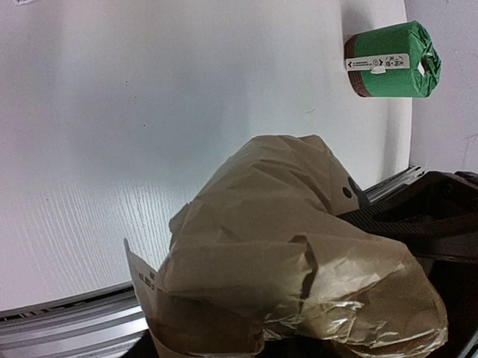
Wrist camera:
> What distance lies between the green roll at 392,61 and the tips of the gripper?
13.2 inches
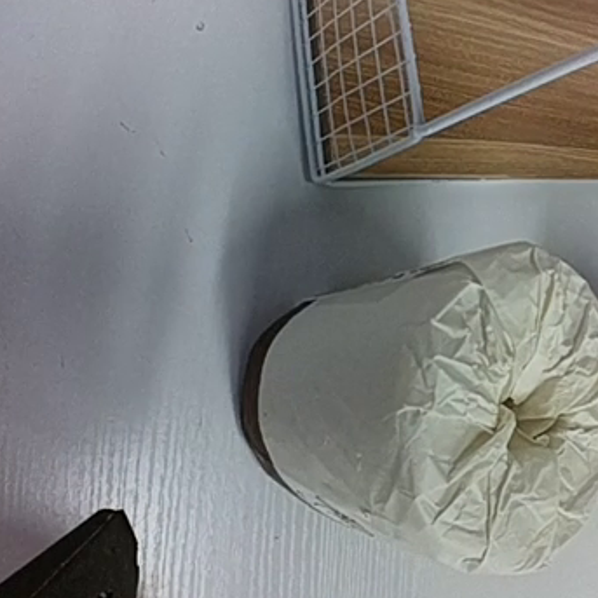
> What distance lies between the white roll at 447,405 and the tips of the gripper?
2.8 inches
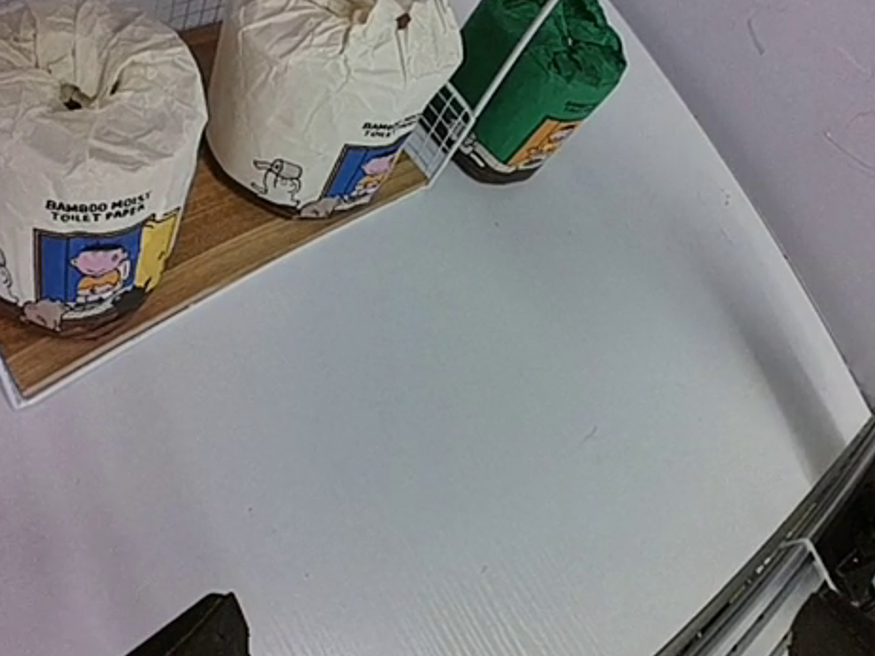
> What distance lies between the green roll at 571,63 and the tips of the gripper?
15.3 inches
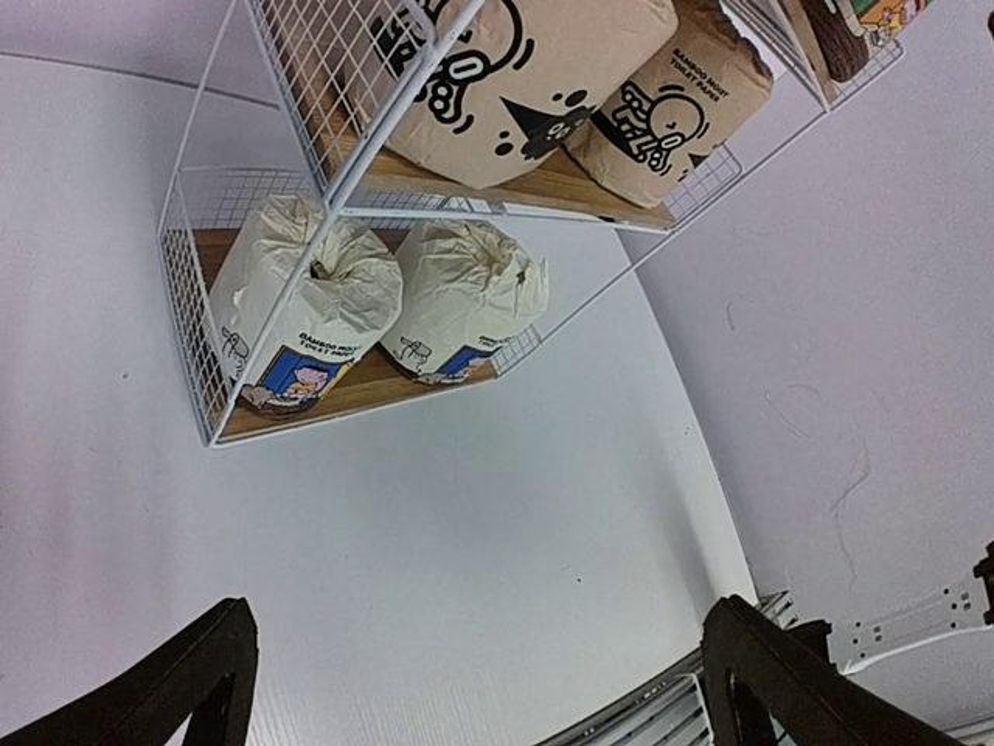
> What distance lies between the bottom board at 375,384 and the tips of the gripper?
14.3 inches
